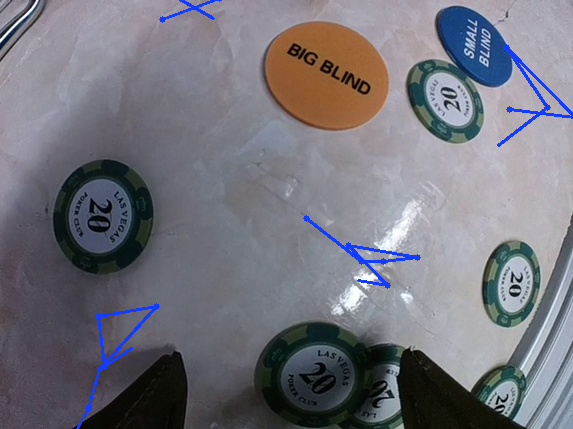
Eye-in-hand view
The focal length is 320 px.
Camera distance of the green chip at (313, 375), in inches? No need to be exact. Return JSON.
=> {"value_in": 4}
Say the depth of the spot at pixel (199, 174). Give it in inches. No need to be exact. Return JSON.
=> {"value_in": 4}
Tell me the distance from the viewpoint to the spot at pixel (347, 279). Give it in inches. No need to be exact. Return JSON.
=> {"value_in": 4}
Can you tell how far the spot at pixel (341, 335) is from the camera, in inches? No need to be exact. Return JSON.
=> {"value_in": 4}
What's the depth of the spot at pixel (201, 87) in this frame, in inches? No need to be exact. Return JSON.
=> {"value_in": 4}
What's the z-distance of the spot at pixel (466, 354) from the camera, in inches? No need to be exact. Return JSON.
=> {"value_in": 4}
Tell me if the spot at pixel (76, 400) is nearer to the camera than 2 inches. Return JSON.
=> {"value": false}
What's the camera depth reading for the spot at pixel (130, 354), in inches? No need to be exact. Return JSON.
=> {"value_in": 4}
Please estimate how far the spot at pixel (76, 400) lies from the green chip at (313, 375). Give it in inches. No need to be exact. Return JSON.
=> {"value_in": 4}
